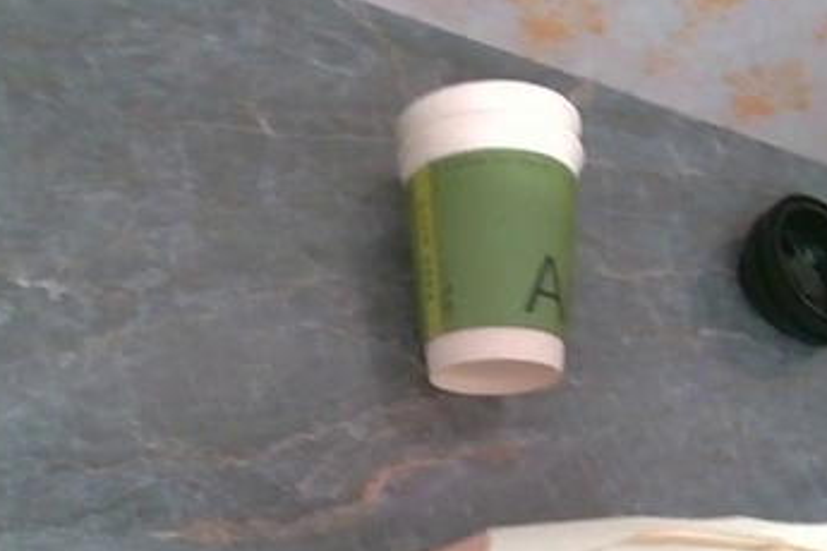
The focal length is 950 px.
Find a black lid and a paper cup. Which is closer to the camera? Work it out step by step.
Black lid: at (809, 276), depth ≈ 55.3 cm
Paper cup: at (490, 152), depth ≈ 41.7 cm
Depths: 41.7 < 55.3
Answer: paper cup
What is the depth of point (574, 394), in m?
0.482
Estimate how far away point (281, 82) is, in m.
0.485
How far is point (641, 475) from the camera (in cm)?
47.9
